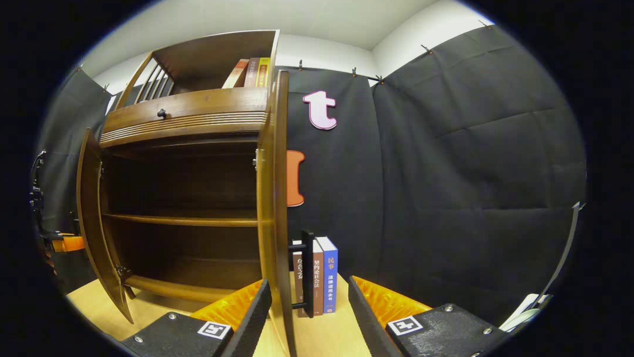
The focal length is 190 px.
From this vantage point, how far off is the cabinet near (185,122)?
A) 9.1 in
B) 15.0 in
B) 15.0 in
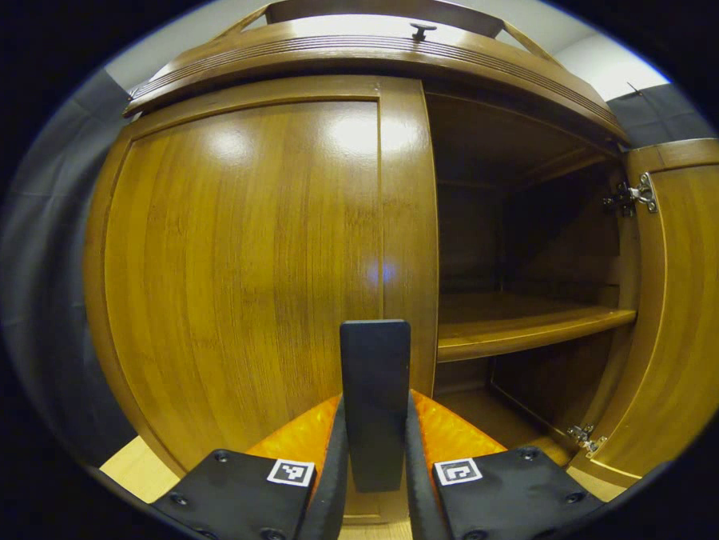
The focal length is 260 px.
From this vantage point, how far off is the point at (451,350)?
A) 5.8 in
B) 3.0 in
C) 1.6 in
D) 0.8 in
A) 5.8 in
